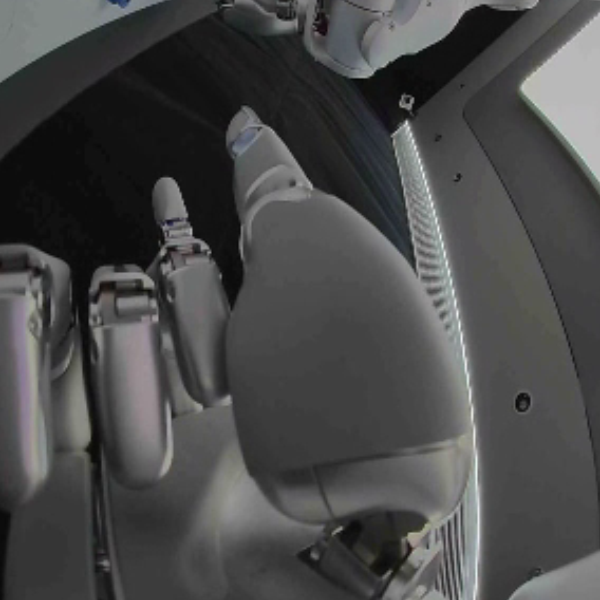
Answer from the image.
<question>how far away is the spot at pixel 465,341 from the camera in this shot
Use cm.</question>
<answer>It's about 153.1 centimetres away.</answer>
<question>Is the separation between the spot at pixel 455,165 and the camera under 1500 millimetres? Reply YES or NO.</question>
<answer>NO</answer>
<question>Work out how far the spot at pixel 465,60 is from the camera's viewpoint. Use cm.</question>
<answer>Roughly 240.8 centimetres from the viewpoint.</answer>
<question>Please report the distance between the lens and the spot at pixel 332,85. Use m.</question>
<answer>It's 2.174 metres away.</answer>
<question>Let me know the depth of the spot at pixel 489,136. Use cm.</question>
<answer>Roughly 188.2 centimetres from the viewpoint.</answer>
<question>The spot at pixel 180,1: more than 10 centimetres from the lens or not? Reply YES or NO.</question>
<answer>YES</answer>
